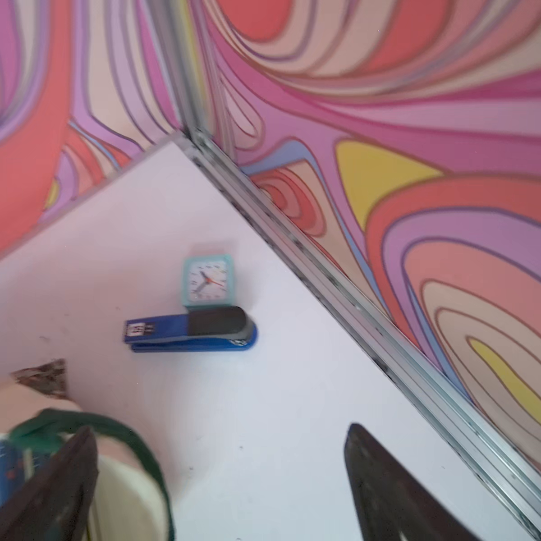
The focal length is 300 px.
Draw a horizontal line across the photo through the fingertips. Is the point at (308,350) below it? No.
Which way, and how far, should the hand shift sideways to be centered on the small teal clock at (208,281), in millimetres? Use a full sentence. The TCP must translate sideways to align with the small teal clock at (208,281), by 23 mm left.
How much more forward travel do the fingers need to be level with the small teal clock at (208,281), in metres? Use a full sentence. The remaining forward travel before the fingers are even with the small teal clock at (208,281) is 0.266 m.
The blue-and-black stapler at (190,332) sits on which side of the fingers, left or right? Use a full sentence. Horizontally, the blue-and-black stapler at (190,332) is offset from the gripper to the left.
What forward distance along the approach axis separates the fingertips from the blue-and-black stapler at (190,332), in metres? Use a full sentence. The axial distance from the jaws to the blue-and-black stapler at (190,332) is 0.196 m.
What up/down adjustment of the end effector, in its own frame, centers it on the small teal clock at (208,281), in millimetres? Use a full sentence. For the arm to point straight at the small teal clock at (208,281), its up/down shift in the end effector's frame is 91 mm down.
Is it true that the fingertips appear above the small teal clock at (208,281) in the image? No.
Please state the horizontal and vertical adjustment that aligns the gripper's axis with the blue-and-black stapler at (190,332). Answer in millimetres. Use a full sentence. The in-plane displacement from the gripper axis to the blue-and-black stapler at (190,332) amounts to 40 mm left and 110 mm down.
